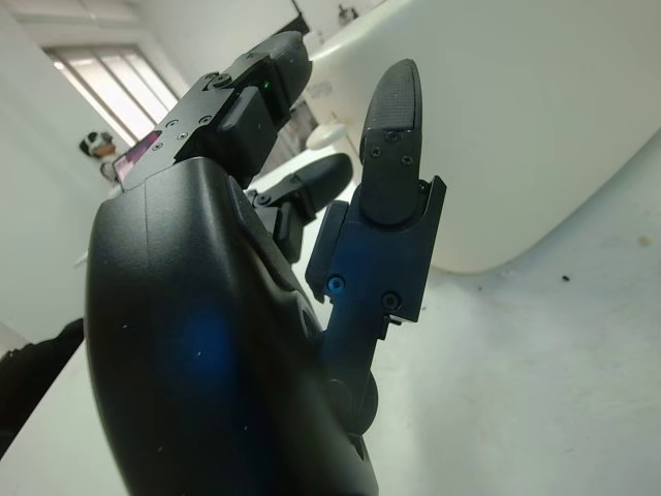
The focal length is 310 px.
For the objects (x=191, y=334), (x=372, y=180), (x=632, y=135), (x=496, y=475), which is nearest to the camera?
(x=191, y=334)

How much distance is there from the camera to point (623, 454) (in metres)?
0.104

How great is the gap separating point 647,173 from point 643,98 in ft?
0.142

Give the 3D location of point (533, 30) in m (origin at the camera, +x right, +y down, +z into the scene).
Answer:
(0.095, -0.095, 0.137)

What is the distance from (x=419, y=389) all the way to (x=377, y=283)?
0.418 feet

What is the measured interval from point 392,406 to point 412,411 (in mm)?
13

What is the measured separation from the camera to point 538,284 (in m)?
0.172

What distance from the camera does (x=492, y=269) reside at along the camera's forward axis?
0.198 m

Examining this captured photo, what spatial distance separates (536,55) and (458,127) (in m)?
0.047

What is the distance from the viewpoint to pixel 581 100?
157mm

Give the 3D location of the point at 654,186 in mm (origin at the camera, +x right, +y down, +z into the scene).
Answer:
(189, -30, 169)

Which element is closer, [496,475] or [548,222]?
[496,475]

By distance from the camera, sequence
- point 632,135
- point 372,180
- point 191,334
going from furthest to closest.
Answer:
point 632,135 > point 372,180 > point 191,334

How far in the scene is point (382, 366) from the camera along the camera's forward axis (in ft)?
0.638

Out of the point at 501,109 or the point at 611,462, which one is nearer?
the point at 611,462

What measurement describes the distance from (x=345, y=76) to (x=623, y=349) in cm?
17.0

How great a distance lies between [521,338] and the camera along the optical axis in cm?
15.7

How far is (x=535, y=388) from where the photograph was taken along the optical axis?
138 mm

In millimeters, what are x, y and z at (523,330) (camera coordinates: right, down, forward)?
(105, 47, 160)

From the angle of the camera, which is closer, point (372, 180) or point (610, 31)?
point (372, 180)

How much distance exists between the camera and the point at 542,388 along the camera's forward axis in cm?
13.6

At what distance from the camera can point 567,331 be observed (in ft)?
0.482

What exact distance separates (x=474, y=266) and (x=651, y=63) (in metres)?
0.144
